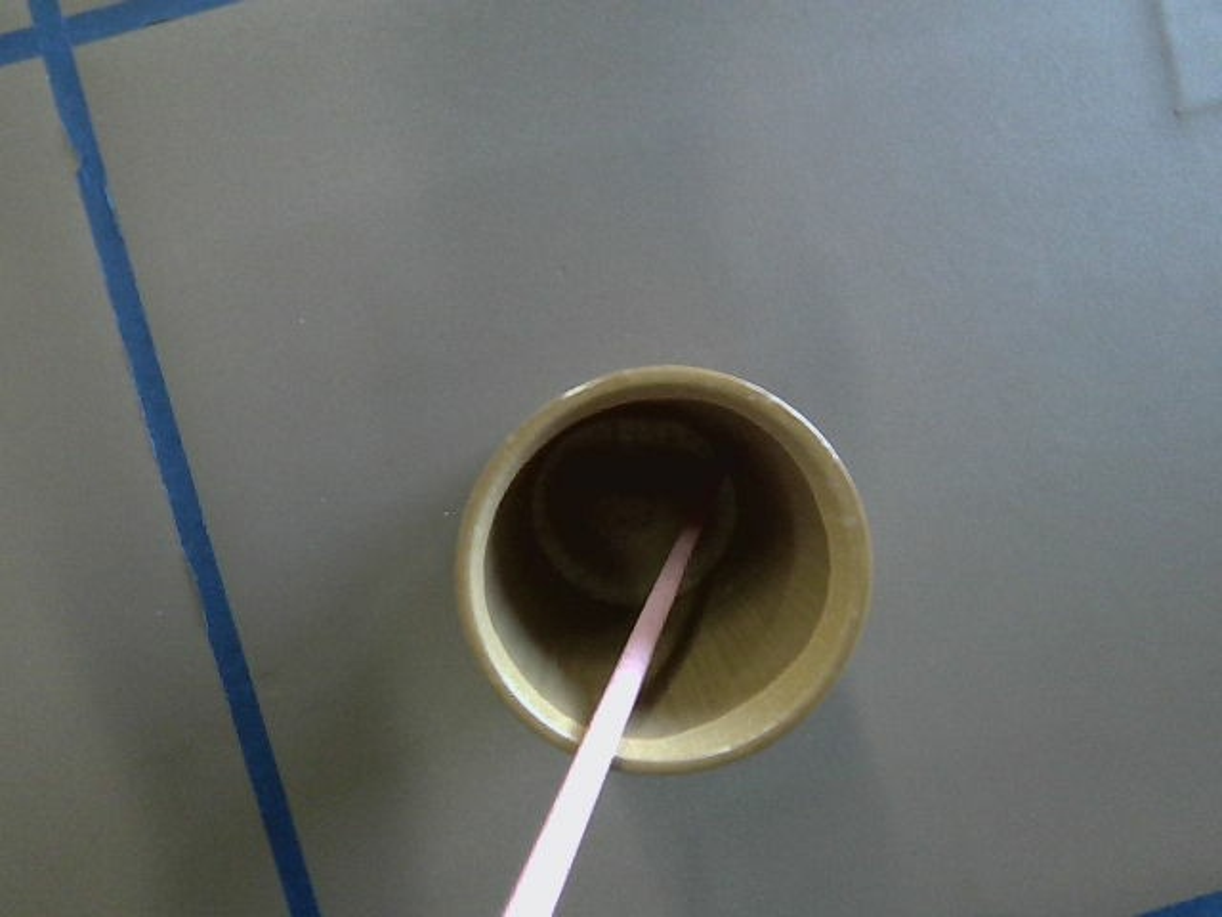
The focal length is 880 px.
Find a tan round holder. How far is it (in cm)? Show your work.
Pixel: (839, 553)
Edges: (518, 715), (810, 424)
Apparent span = √((810 - 518)² + (715 - 424)²) = 412 px
True span ≈ 8.4 cm
Distance from the camera = focal length · true span / apparent span = 880 · 8.4 / 412 = 17.9 cm
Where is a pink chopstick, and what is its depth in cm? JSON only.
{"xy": [596, 747], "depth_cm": 17.6}
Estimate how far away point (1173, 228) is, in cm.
30.9
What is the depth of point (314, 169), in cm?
29.8
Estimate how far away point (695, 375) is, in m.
0.176
